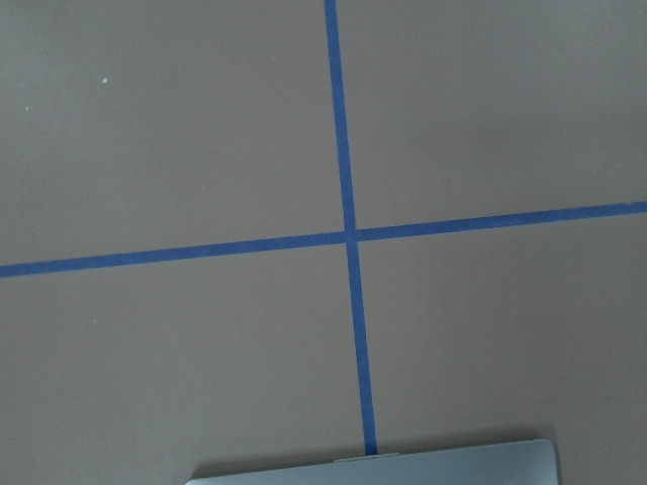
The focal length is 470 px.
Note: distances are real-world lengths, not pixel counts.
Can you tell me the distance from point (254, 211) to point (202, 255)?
57mm

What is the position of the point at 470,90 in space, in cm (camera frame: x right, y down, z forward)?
(12.4, -13.0, 39.5)

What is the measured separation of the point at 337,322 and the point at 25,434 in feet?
0.922

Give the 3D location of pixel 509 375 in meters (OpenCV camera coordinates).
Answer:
(0.155, 0.109, 0.392)

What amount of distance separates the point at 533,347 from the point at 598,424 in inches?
3.34

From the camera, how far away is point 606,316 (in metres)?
0.392

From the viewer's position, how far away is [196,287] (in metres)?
0.396

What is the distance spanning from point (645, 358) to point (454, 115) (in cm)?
25.9

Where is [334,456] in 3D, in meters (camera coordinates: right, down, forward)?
(0.009, 0.177, 0.392)

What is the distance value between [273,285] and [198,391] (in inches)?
4.30

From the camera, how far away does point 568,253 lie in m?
0.393

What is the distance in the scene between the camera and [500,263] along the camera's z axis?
0.393 meters

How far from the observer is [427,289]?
394 millimetres

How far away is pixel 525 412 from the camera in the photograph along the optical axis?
0.391 metres

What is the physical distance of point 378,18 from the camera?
396 millimetres

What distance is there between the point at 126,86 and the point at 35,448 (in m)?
0.317

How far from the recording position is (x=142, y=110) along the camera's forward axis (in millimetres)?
398

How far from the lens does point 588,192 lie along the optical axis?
15.49 inches
